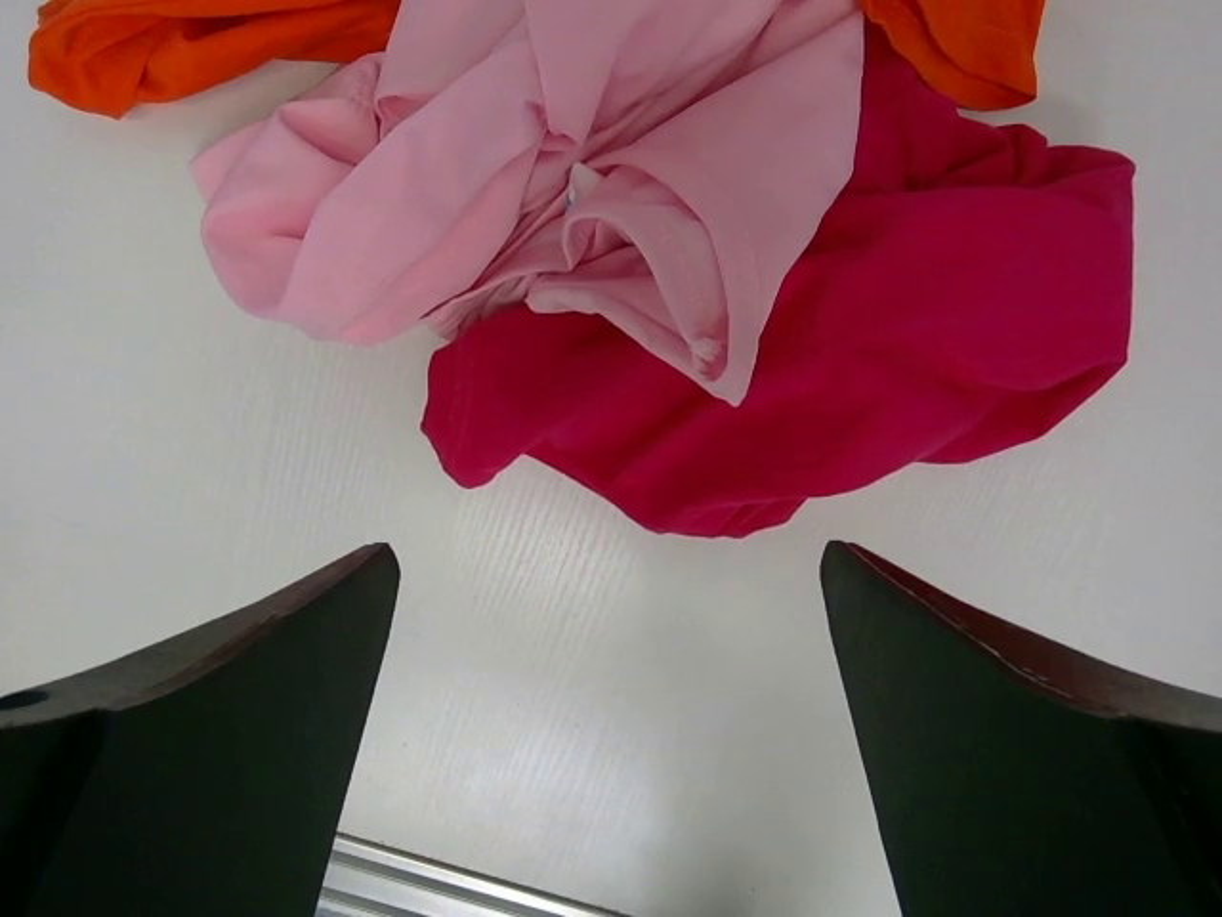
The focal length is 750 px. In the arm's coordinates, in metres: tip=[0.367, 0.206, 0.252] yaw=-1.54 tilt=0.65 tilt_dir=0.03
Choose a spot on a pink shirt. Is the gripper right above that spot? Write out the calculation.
Pink shirt: at (625, 161)
Spot straight below the gripper: (613, 410)
Error right in the picture ≈ 0.006 m
Error up in the picture ≈ 0.098 m
Picture right, in the arm's axes = (cos(yaw), sin(yaw)) = (cos(-1.54), sin(-1.54)) = (0.031, -1.000)
Picture up, in the arm's axes = (-sin(yaw), cos(yaw)) = (1.000, 0.031)
Move = error right × picture right + error up × picture up = 0.006 × (0.031, -1.000) + 0.098 × (1.000, 0.031) = (0.098, -0.003) m
Goal = tip + move = (0.367, 0.206) + (0.098, -0.003) = (0.465, 0.203) m
Distance to move = √(0.098² + (-0.003)²) = 0.098 m
Lined up (within 0.02 m)? 0.098 ≥ 0.02, so no
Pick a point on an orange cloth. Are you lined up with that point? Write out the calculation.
Orange cloth: at (104, 56)
Spot straight below the gripper: (613, 410)
Error right in the picture ≈ -0.215 m
Error up in the picture ≈ 0.152 m
Picture right, in the arm's axes = (cos(yaw), sin(yaw)) = (cos(-1.54), sin(-1.54)) = (0.031, -1.000)
Picture up, in the arm's axes = (-sin(yaw), cos(yaw)) = (1.000, 0.031)
Move = error right × picture right + error up × picture up = -0.215 × (0.031, -1.000) + 0.152 × (1.000, 0.031) = (0.145, 0.220) m
Goal = tip + move = (0.367, 0.206) + (0.145, 0.220) = (0.512, 0.426) m
Distance to move = √(0.145² + 0.220²) = 0.263 m
Lined up (within 0.02 m)? 0.263 ≥ 0.02, so no
